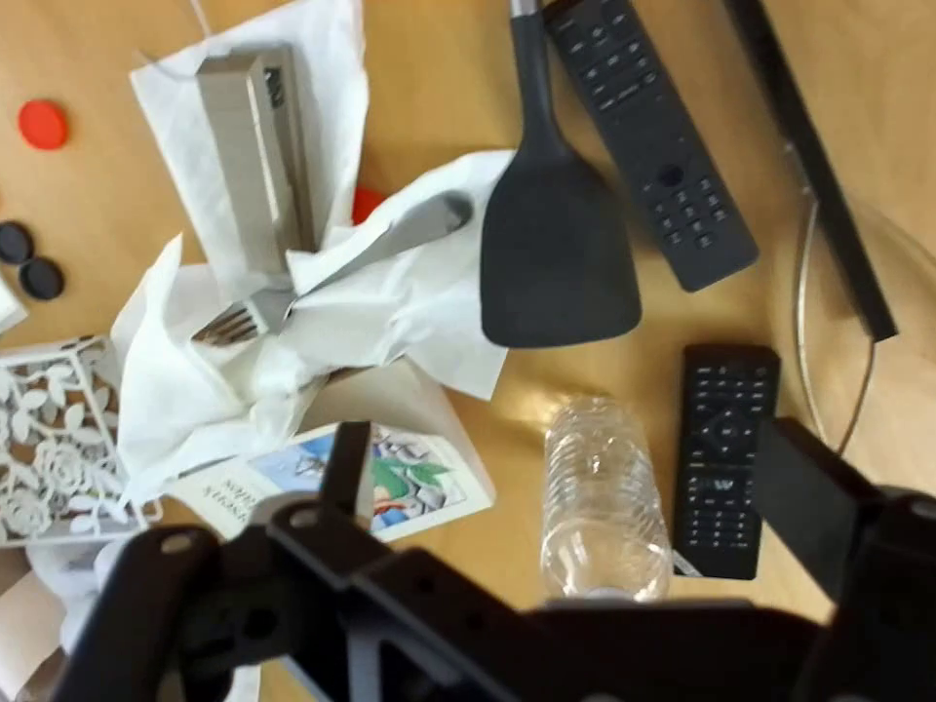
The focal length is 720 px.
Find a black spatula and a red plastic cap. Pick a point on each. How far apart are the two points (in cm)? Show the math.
Black spatula: at (560, 295), depth ≈ 41.6 cm
Red plastic cap: at (40, 120), depth ≈ 47.5 cm
Offset in the image plane ≈ 35.6 cm
Depth offset = 47.5 - 41.6 = 5.9 cm
Distance = sqrt(offset in the image plane^2 + depth offset^2) = sqrt(35.6^2 + 5.9^2) = 36.1 cm
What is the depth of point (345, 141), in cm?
42.3
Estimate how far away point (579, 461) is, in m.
0.398
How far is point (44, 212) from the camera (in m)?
0.504
